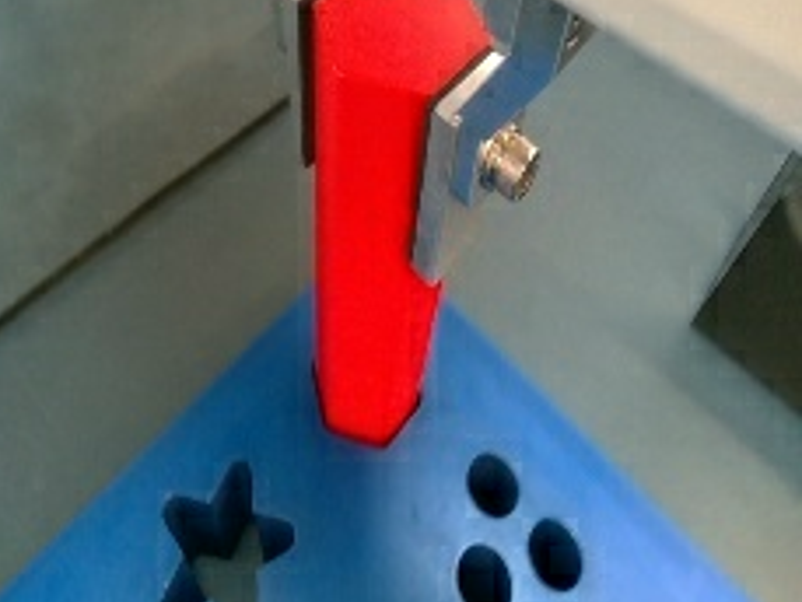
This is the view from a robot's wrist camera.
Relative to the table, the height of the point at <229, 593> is 0 cm.
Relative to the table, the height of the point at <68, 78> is 5 cm.
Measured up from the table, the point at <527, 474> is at 5 cm.
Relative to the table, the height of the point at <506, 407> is 5 cm.
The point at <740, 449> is 0 cm above the table.
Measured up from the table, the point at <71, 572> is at 5 cm.
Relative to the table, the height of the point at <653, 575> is 5 cm.
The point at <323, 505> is 5 cm above the table.
